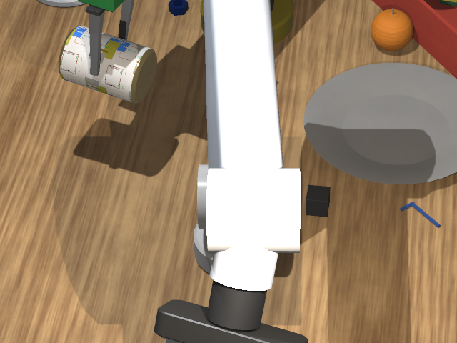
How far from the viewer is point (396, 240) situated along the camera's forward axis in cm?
219.1

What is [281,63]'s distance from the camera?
8.074ft

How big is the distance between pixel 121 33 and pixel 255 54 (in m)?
0.574

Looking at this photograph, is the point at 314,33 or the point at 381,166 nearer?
the point at 381,166

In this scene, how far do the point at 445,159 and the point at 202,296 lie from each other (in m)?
0.399

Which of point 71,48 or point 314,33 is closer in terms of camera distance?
point 71,48

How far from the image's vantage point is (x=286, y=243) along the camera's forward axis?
1.596 meters

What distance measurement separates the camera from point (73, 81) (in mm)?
2210

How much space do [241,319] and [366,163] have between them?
0.704 meters

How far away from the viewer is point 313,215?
222.6cm

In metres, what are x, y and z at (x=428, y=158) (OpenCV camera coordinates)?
(0.269, -0.017, 2.297)

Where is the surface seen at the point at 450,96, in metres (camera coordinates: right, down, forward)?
(0.309, -0.105, 2.381)

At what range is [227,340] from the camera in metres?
1.625

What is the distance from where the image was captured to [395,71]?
2.418 metres

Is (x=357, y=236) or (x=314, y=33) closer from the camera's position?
(x=357, y=236)

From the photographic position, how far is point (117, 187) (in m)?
2.276

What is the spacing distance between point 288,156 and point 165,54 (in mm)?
285
